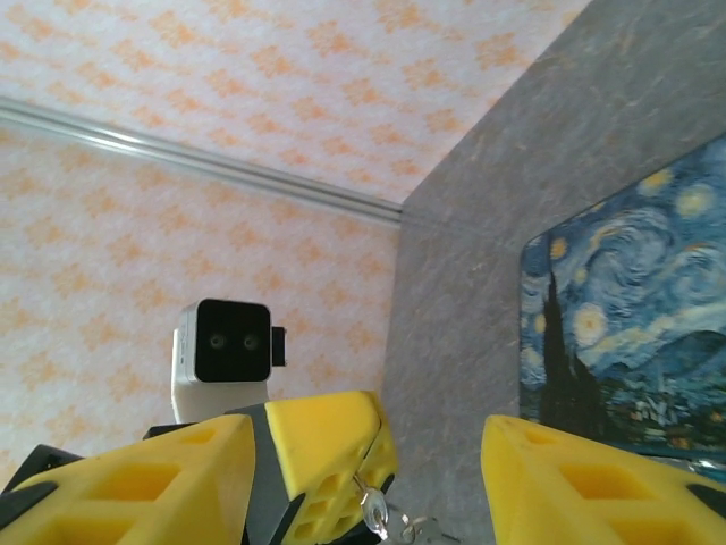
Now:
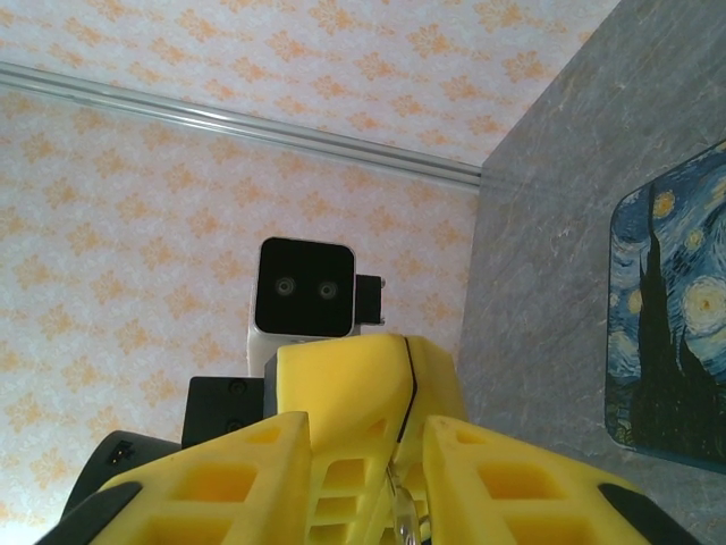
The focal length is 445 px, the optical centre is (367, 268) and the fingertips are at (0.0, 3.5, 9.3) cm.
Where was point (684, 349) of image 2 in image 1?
[575, 358]
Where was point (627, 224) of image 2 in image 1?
[532, 262]
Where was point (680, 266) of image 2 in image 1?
[570, 295]
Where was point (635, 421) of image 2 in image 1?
[542, 418]
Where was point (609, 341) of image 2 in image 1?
[521, 356]
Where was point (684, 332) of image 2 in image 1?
[575, 345]
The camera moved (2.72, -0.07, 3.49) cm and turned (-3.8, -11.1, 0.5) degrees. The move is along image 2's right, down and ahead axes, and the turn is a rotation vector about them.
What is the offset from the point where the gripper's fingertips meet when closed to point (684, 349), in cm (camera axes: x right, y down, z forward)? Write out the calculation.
Match in image 1: (575, 358)
Lens distortion: small
With the camera's turn undone = (575, 358) rotated by (3.8, 11.1, -0.5) degrees = (689, 334)
Shift in y = 334 - 349 = -15 px
Pixels from centre = 334 - 268 = 66 px
Depth = (focal length * move down - pixels from centre * move ahead) / shift = (445 * (-0.07) - 66 * 3.49) / (-15) = (-31.15 - 230.34) / (-15) = -261.49 / (-15) = 17.4 cm
Right of the camera ≈ 12.6 cm
Down from the camera ≈ 3.2 cm
From the fingertips = (right, down, depth) - fingertips = (12.6, 3.2, 17.4) - (0.0, 3.5, 9.3) = (12.6, -0.3, 8.1) cm
Would the fingertips close on that exact spot? no
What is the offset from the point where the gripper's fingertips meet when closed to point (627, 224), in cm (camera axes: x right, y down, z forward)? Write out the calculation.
Match in image 1: (532, 262)
Lens distortion: small, but the shift is too small to rely on once the turn is undone
Depth ≈ 22.9 cm
Right of the camera = (x - centre x) * depth / focal length = (627 - 367) * 22.9 / 445 = 13.4 cm
Down from the camera = (y - centre y) * depth / focal length = (224 - 268) * 22.9 / 445 = -2.3 cm
From the fingertips = (right, down, depth) - fingertips = (13.4, -2.3, 22.9) - (0.0, 3.5, 9.3) = (13.4, -5.8, 13.6) cm
Would the fingertips close on that exact spot? no
